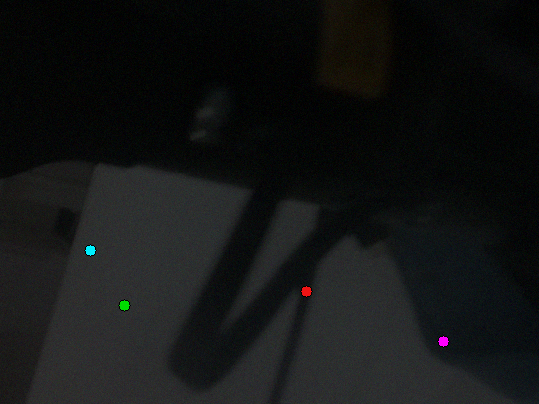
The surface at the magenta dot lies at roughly 37.2 cm from the camera.
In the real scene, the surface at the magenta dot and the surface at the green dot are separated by 39.0 cm, point to point.
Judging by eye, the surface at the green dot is 72.0 cm from the camera.
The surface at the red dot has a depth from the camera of 50.1 cm.
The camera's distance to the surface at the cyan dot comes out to 81.0 cm.
